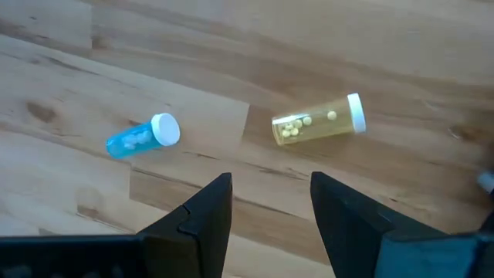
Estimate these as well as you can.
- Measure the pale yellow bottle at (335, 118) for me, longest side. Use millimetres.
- Approximately 70 mm.
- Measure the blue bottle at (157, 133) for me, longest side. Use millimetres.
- Approximately 66 mm.
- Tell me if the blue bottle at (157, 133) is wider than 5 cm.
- no
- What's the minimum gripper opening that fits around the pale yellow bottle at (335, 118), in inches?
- Looks like 1.0 in.
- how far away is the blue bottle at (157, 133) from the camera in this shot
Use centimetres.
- The camera is 19.8 cm from the blue bottle at (157, 133).
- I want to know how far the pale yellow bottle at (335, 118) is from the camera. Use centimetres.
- Looks like 19.2 cm.
